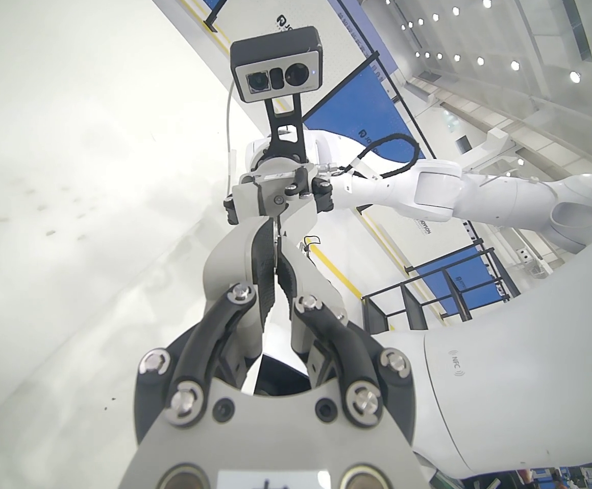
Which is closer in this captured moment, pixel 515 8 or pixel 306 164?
pixel 306 164

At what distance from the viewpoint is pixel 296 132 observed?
258mm

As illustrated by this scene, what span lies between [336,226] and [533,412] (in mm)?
2487

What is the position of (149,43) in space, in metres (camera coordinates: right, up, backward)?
(-0.270, 0.372, -0.409)

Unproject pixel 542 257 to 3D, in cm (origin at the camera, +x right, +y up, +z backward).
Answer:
(437.1, -23.0, -427.8)

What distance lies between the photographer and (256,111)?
2383 millimetres

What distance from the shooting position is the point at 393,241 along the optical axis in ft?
13.623

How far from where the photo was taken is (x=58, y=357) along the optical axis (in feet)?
0.549

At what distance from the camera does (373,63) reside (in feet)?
8.045

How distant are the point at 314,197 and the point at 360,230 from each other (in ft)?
10.750

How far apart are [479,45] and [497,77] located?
757mm

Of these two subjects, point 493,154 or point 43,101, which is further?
point 493,154

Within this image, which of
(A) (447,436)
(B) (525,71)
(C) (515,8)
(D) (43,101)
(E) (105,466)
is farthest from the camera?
(B) (525,71)

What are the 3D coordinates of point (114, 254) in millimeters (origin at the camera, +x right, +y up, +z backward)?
(-182, -10, -231)

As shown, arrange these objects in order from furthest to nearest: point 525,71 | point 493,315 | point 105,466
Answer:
point 525,71
point 493,315
point 105,466

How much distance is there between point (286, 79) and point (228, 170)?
288 mm

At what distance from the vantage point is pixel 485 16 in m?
4.202

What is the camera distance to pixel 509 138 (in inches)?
175.14

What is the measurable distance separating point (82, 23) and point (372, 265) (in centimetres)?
318.4

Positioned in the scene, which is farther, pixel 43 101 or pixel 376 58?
pixel 376 58

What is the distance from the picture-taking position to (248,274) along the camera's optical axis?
0.319 feet

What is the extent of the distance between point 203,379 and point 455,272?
4.060 meters

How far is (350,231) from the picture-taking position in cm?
304.5
